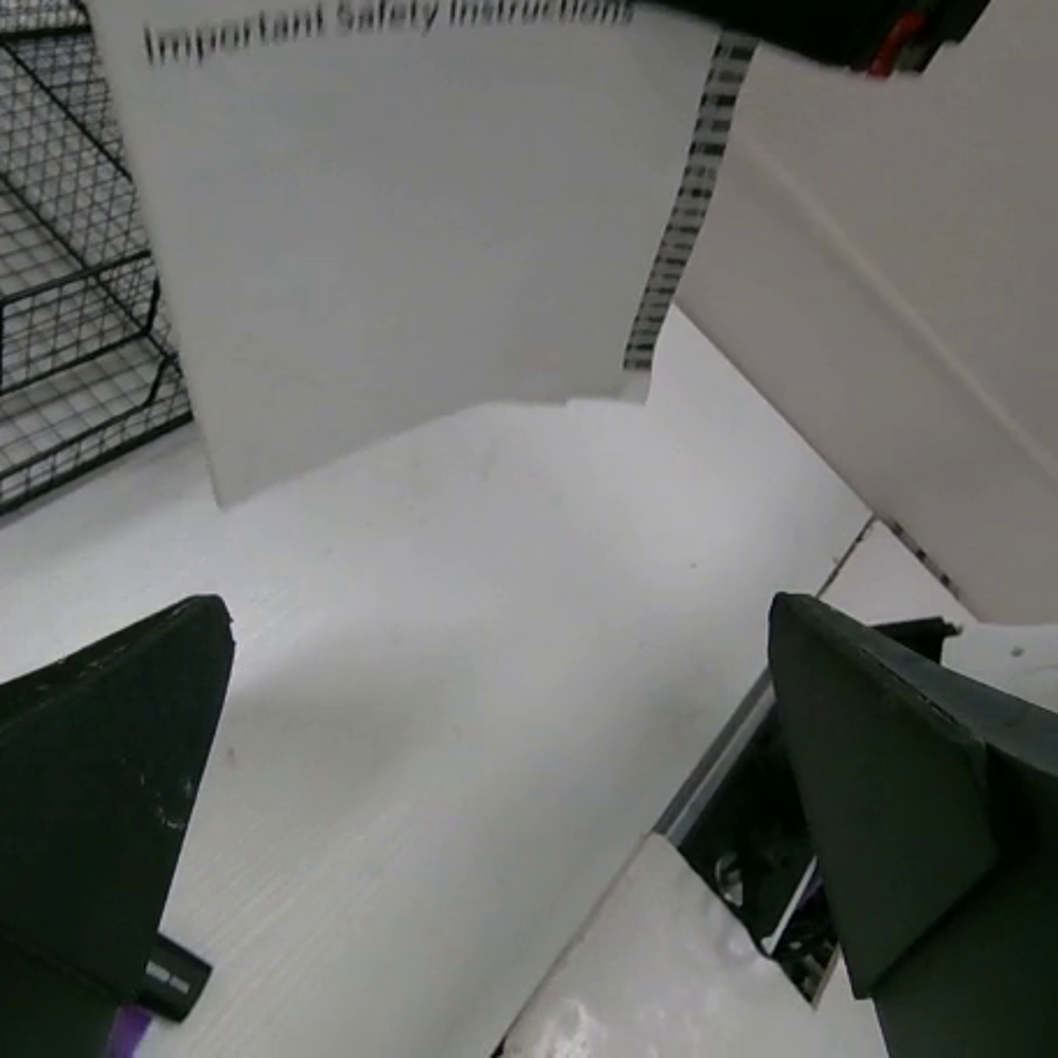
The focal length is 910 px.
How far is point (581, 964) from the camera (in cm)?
44.9
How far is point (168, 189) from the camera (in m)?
0.232
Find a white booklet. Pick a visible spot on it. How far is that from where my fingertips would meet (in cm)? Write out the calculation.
Where the fingertips would meet: at (493, 613), depth: about 14.9 cm
White booklet: at (407, 200), depth: about 27.0 cm
Ahead = object depth - fingertip depth = 27.0 - 14.9 = 12.1 cm
Right of the fingertips: about -3.0 cm
Down from the fingertips: about -11.0 cm
Total distance = sqrt(ahead^2 + right^2 + down^2) = sqrt(12.1^2 + (-3.0)^2 + (-11.0)^2) = 16.6 cm
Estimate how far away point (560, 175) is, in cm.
28.5
